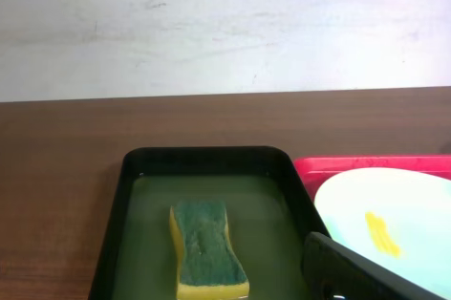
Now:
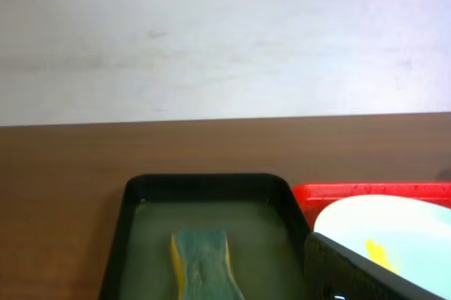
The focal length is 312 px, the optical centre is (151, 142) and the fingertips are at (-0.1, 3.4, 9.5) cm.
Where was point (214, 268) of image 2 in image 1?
[213, 239]
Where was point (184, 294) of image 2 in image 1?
[183, 265]
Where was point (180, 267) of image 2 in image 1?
[178, 238]
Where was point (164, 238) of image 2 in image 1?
[163, 211]
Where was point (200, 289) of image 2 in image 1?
[199, 260]
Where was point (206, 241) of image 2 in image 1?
[205, 212]
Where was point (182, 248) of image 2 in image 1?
[181, 220]
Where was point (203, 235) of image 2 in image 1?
[201, 207]
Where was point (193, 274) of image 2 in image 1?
[192, 245]
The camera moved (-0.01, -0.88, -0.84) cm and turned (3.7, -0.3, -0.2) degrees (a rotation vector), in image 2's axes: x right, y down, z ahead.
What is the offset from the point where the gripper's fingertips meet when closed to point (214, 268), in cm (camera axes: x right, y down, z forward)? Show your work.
Match in image 1: (213, 239)
Lens distortion: small
Without the rotation = (213, 239) rotated by (-3.7, 0.3, 0.2) degrees = (216, 262)
Disparity in y = 262 - 268 = -6 px, too small to triangulate
Estimated depth ≈ 27.0 cm
Right of the camera = (x - centre x) * depth / focal length = (214 - 151) * 27.0 / 312 = 5.5 cm
Down from the camera = (y - centre y) * depth / focal length = (268 - 142) * 27.0 / 312 = 10.9 cm
From the fingertips = (right, down, depth) - fingertips = (5.5, 10.9, 27.0) - (-0.1, 3.4, 9.5) = (5.6, 7.5, 17.5) cm
Between the fingers? no
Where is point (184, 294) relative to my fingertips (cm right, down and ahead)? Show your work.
Match in image 1: (183, 265)
Lens distortion: small
Without the rotation = (183, 265) rotated by (-3.7, 0.3, 0.2) degrees = (185, 289)
Disparity in y = 289 - 294 = -5 px, too small to triangulate
Estimated depth ≈ 25.2 cm
Right of the camera ≈ 2.7 cm
Down from the camera ≈ 12.5 cm
From the fingertips = (right, down, depth) - fingertips = (2.7, 12.5, 25.2) - (-0.1, 3.4, 9.5) = (2.8, 9.1, 15.7) cm
Between the fingers? no
